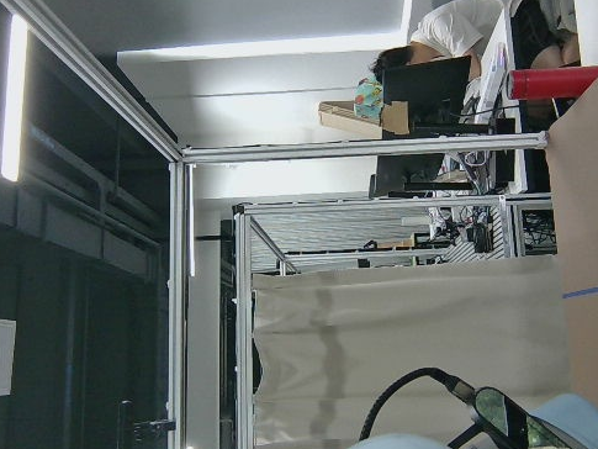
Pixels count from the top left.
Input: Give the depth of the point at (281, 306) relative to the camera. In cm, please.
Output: 196
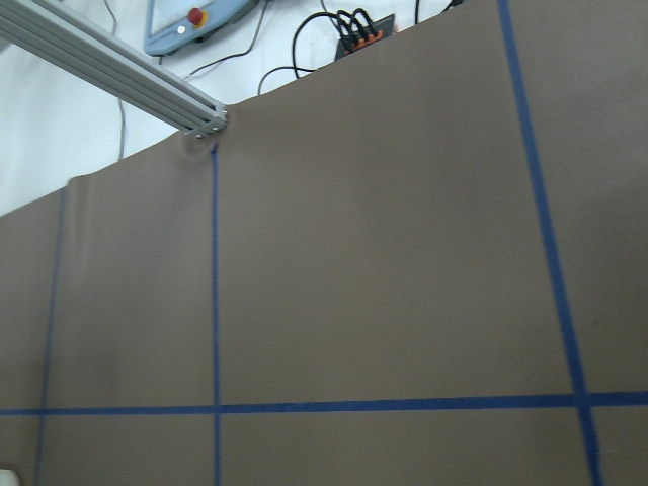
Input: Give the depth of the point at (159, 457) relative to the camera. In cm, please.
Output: 59
